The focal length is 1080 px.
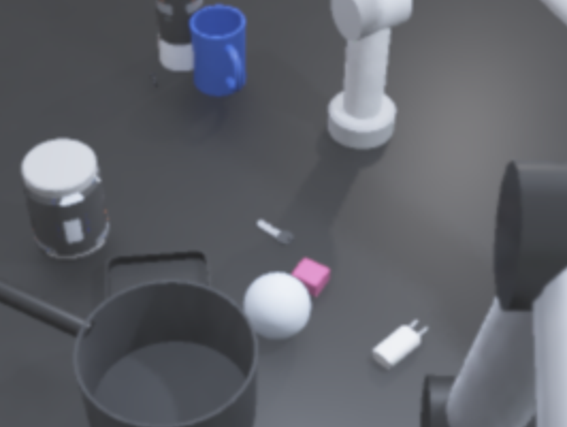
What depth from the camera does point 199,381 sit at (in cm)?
107.3

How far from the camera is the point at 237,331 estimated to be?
3.433 feet

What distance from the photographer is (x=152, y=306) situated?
106.4cm

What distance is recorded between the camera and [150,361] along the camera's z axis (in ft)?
3.57

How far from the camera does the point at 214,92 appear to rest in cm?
138.5

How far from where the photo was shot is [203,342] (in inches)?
43.30
